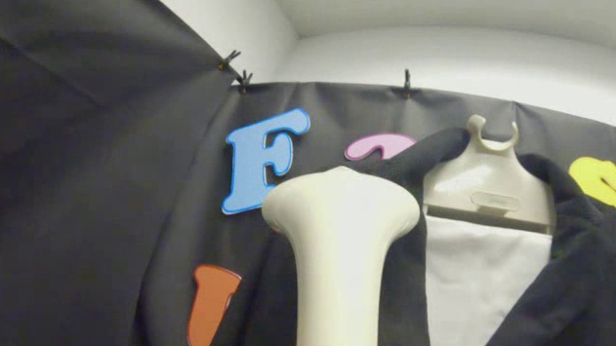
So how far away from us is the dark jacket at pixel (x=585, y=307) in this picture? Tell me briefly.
The dark jacket at pixel (x=585, y=307) appears at a camera distance of 6 in.
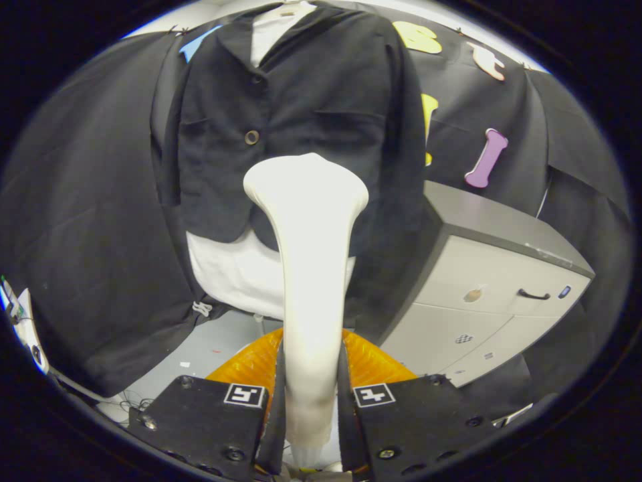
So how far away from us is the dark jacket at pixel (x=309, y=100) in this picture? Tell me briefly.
The dark jacket at pixel (x=309, y=100) appears at a camera distance of 10 in.
